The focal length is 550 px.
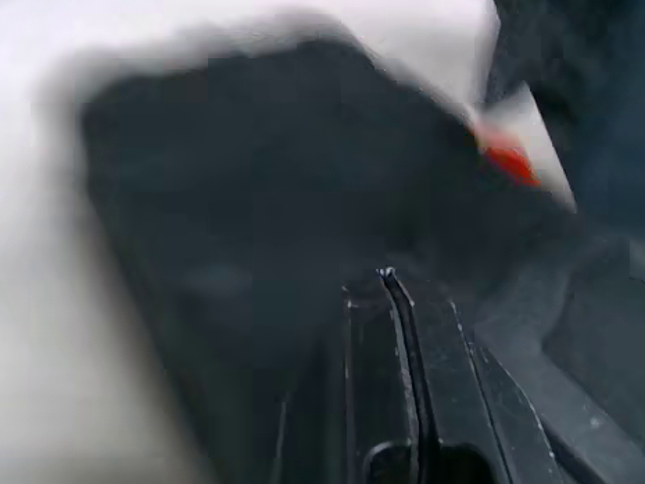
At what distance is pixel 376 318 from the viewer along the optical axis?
7.5 cm

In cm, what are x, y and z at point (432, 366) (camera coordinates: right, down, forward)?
(1.3, 1.5, 6.7)

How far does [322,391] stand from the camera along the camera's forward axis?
0.07 m

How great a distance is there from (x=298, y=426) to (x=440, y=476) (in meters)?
0.02

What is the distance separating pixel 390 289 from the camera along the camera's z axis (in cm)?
8.1

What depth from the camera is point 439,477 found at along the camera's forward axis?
60 millimetres

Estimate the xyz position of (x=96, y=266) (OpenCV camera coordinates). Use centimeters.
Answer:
(-8.5, 0.9, 20.8)

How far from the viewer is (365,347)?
0.07 meters

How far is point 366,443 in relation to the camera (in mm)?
58

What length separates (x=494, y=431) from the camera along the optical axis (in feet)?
0.20

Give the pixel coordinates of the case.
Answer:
[246,190]

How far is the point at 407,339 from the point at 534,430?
19 millimetres

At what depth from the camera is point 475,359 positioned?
0.07m
